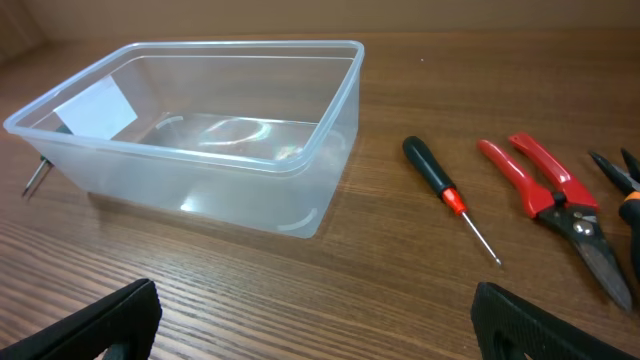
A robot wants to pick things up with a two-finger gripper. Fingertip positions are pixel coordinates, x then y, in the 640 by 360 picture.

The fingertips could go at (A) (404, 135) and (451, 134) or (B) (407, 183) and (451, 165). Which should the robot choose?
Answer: B

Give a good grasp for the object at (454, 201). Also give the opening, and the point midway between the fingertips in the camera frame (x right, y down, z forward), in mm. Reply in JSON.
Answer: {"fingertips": [[412, 184], [452, 173]], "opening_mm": 39, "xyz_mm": [107, 0, 300]}

